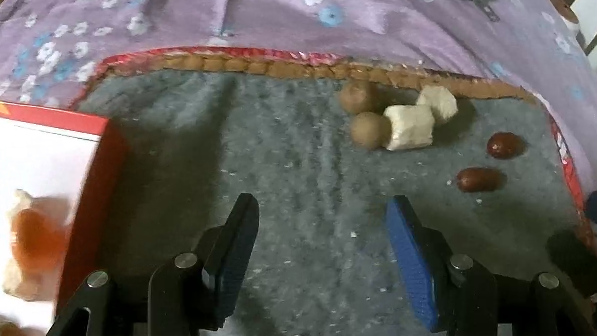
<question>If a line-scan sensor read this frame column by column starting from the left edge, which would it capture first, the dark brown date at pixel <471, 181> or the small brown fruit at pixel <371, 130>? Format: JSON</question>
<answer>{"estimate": "the small brown fruit"}</answer>
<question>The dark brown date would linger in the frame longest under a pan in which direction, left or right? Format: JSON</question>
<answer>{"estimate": "right"}</answer>
